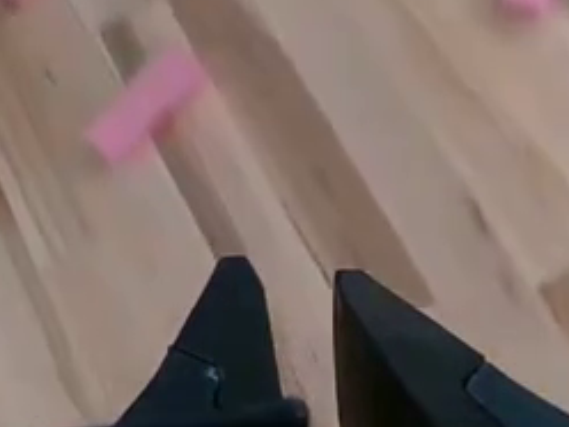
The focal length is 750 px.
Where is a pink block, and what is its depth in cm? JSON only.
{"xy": [170, 79], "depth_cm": 41.4}
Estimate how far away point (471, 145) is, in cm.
39.0
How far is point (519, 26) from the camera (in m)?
0.41
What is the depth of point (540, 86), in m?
0.40
